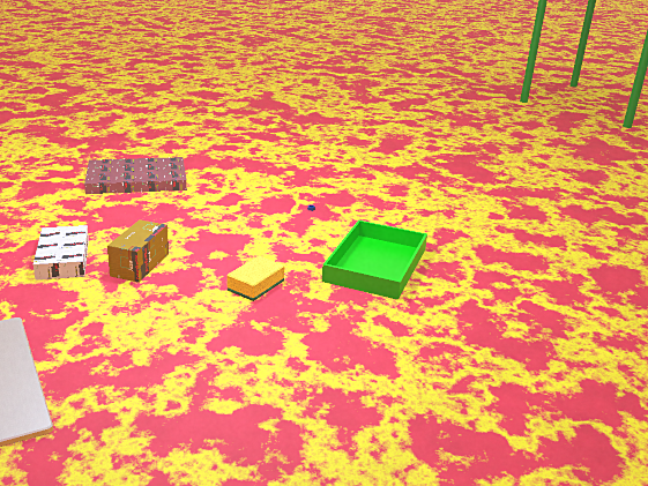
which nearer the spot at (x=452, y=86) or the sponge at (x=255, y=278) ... sponge at (x=255, y=278)
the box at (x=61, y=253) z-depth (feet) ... 4
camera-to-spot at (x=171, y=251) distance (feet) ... 5
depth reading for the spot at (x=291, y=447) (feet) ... 3
